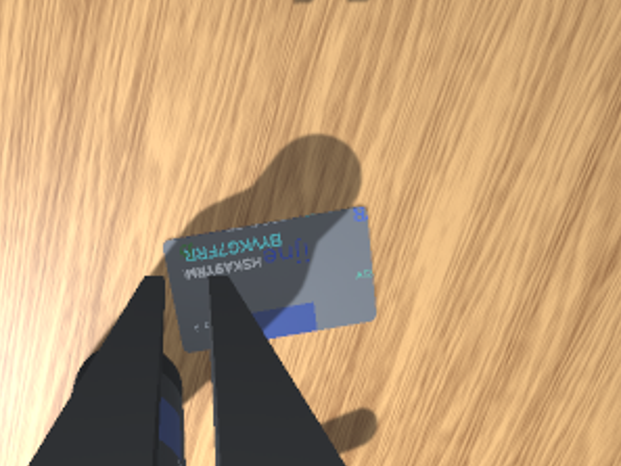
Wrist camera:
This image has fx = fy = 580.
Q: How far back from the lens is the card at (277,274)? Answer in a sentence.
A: That's 25.0cm.
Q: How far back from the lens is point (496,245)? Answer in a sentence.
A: That's 27.0cm.
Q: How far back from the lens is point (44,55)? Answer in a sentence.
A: That's 19.5cm.
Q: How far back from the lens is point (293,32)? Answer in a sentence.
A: That's 21.5cm.
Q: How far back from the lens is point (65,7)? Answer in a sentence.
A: That's 19.1cm.
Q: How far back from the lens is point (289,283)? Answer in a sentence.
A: That's 25.3cm.
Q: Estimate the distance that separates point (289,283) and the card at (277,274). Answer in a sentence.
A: The distance is about 0.7cm.
